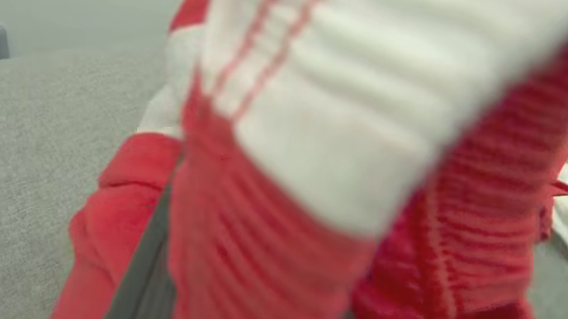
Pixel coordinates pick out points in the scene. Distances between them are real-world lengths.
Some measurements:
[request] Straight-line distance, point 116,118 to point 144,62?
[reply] 87 millimetres.
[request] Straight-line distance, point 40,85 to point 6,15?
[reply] 338 millimetres.
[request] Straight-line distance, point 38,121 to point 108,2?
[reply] 430 millimetres.
